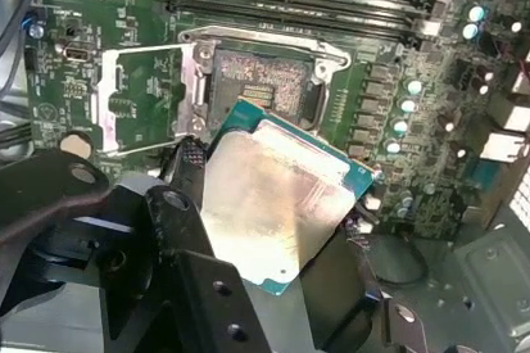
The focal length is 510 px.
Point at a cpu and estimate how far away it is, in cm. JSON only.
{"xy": [271, 204], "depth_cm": 14.3}
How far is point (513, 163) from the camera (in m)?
0.31
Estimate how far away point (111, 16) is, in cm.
29.1
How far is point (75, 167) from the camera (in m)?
0.10
